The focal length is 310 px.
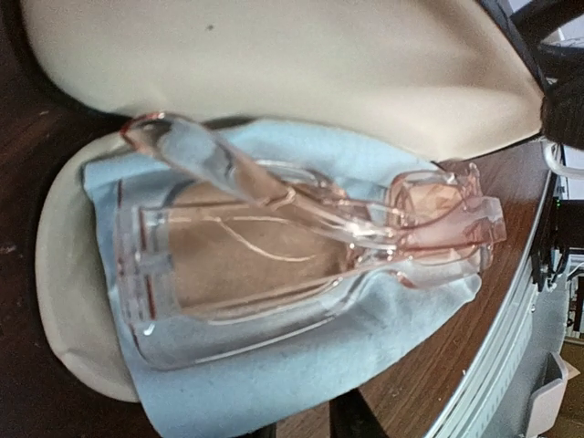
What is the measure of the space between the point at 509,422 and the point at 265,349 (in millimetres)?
460

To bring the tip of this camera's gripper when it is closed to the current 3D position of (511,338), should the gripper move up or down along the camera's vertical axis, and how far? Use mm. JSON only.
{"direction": "down", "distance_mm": 57}

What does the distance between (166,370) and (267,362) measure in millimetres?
22

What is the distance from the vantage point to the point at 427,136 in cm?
9.5

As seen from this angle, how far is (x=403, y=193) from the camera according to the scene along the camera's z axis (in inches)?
4.15

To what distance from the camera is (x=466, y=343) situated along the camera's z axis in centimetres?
18.2

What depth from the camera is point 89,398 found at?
0.211ft

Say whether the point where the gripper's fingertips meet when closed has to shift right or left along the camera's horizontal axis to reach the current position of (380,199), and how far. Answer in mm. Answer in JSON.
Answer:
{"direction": "right", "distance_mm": 26}

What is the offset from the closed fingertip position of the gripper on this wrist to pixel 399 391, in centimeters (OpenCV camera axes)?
(5.1, 3.2, 4.7)

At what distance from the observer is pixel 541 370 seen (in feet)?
1.285

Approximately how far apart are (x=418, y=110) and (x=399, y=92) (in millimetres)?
13

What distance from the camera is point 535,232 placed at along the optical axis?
0.276 meters

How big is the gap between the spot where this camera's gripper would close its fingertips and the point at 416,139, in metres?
0.092

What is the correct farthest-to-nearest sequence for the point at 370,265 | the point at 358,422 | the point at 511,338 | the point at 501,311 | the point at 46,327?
1. the point at 511,338
2. the point at 501,311
3. the point at 370,265
4. the point at 358,422
5. the point at 46,327

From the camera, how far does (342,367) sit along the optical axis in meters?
0.070

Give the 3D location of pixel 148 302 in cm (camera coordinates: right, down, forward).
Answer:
(-3.0, 1.4, 5.4)

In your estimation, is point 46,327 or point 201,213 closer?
point 46,327

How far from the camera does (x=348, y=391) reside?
72 mm

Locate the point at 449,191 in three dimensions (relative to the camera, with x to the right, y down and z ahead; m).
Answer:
(0.064, -0.016, 0.121)

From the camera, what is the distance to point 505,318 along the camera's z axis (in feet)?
0.746

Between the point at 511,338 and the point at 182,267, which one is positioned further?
the point at 511,338

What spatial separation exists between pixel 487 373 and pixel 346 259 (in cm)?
23.4

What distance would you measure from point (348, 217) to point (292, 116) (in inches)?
1.25

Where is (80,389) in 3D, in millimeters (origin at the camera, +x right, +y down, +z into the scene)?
(-61, 45, 63)

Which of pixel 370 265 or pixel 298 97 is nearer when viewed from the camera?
pixel 298 97

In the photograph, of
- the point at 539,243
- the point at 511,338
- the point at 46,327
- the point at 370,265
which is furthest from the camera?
the point at 539,243

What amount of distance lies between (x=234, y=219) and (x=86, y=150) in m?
0.037
